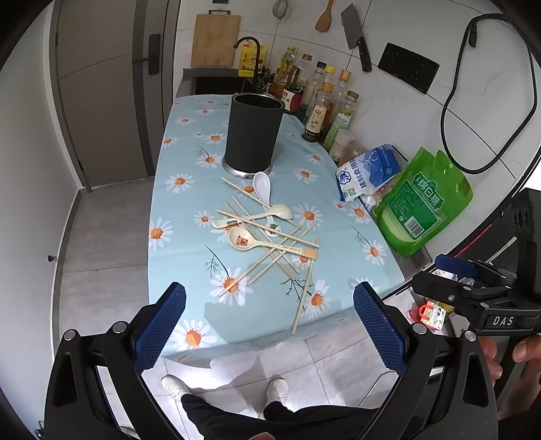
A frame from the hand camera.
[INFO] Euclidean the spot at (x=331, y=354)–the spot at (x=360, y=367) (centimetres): 24.1
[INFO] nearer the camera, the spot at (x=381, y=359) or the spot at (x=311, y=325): spot at (x=311, y=325)
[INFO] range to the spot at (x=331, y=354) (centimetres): 105.4
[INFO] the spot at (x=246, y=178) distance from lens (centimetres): 44.9
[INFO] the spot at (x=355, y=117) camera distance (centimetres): 53.0
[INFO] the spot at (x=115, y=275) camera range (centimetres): 104.4
